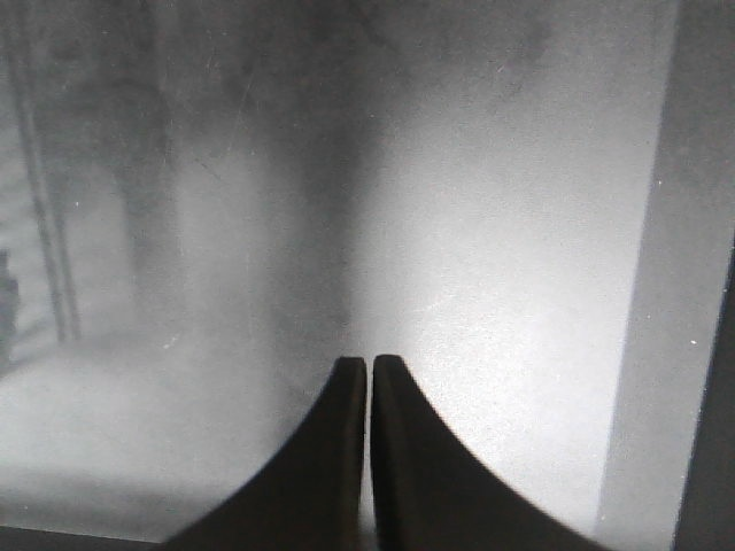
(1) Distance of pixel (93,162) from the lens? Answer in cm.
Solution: 21.0
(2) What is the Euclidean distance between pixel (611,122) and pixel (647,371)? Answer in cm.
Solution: 8.9
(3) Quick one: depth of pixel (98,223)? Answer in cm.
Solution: 21.7
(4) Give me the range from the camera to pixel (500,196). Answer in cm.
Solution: 21.6
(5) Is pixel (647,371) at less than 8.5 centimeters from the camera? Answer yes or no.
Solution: no
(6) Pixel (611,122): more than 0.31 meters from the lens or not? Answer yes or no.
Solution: no
